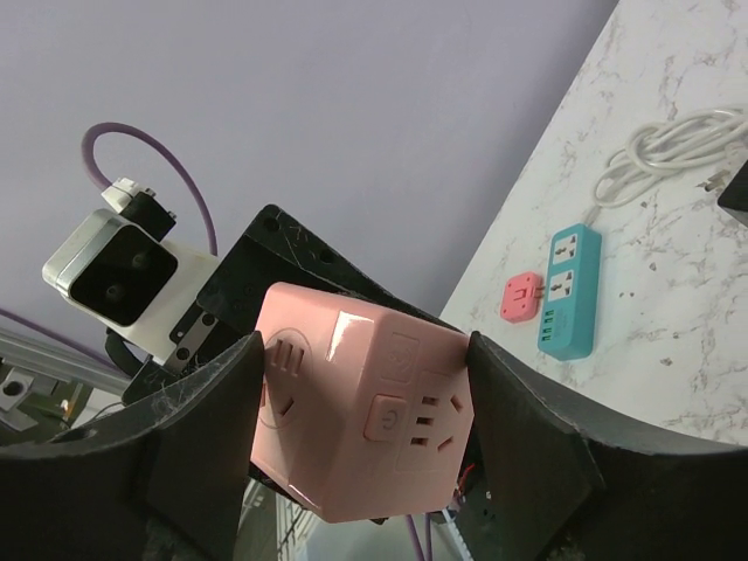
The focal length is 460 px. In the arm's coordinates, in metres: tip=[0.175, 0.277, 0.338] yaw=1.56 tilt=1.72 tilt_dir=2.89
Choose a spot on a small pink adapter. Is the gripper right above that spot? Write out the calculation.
Small pink adapter: pixel (365, 421)
Spot straight below the gripper: (366, 345)
Gap right in the picture ≈ -0.002 m
Gap up in the picture ≈ -0.029 m
Picture right, in the arm's axes = (cos(yaw), sin(yaw)) = (cos(1.56), sin(1.56)) = (0.011, 1.000)
Picture up, in the arm's axes = (-sin(yaw), cos(yaw)) = (-1.000, 0.011)
Move = gap right * picture right + gap up * picture up = -0.002 * (0.011, 1.000) + (-0.029) * (-1.000, 0.011) = (0.029, -0.002) m
New position = tip + move = (0.175, 0.277) + (0.029, -0.002) = (0.204, 0.275) m
Distance to move = sqrt(0.029^2 + (-0.002)^2) = 0.029 m
Lined up (within 0.02 m)? 0.029 >= 0.02, so no
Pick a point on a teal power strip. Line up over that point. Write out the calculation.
Teal power strip: pixel (569, 300)
Spot straight below the gripper: (366, 345)
Gap right in the picture ≈ -0.049 m, after correcting for the viewing angle (in raw pixels, the point is right of the landing spot)
Gap up in the picture ≈ 0.289 m
Picture right, in the arm's axes = (cos(yaw), sin(yaw)) = (cos(1.56), sin(1.56)) = (0.011, 1.000)
Picture up, in the arm's axes = (-sin(yaw), cos(yaw)) = (-1.000, 0.011)
Move = gap right * picture right + gap up * picture up = -0.049 * (0.011, 1.000) + 0.289 * (-1.000, 0.011) = (-0.290, -0.046) m
New position = tip + move = (0.175, 0.277) + (-0.290, -0.046) = (-0.115, 0.231) m
Distance to move = sqrt((-0.290)^2 + (-0.046)^2) = 0.294 m
Lined up before moving (within 0.02 m)? 0.294 >= 0.02, so no
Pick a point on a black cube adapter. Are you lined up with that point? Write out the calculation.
Black cube adapter: pixel (733, 199)
Spot straight below the gripper: (366, 345)
Gap right in the picture ≈ 0.114 m
Gap up in the picture ≈ 0.211 m
Picture right, in the arm's axes = (cos(yaw), sin(yaw)) = (cos(1.56), sin(1.56)) = (0.011, 1.000)
Picture up, in the arm's axes = (-sin(yaw), cos(yaw)) = (-1.000, 0.011)
Move = gap right * picture right + gap up * picture up = 0.114 * (0.011, 1.000) + 0.211 * (-1.000, 0.011) = (-0.210, 0.116) m
New position = tip + move = (0.175, 0.277) + (-0.210, 0.116) = (-0.035, 0.393) m
Distance to move = sqrt((-0.210)^2 + 0.116^2) = 0.240 m
Lined up (within 0.02 m)? 0.240 >= 0.02, so no
